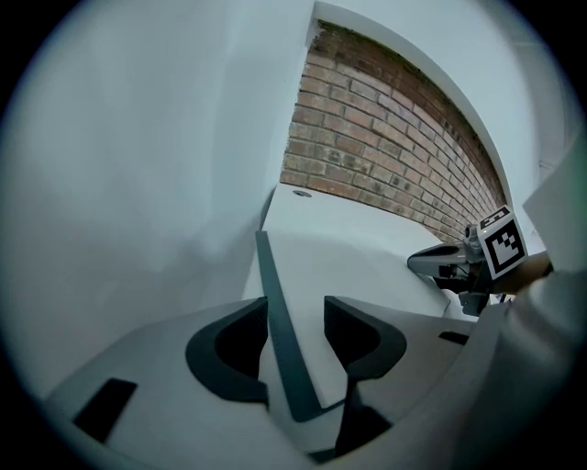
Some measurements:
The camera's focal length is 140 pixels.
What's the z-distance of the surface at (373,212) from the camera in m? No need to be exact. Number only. 0.51
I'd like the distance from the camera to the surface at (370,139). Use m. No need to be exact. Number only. 0.45
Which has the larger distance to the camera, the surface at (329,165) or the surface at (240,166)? surface at (329,165)
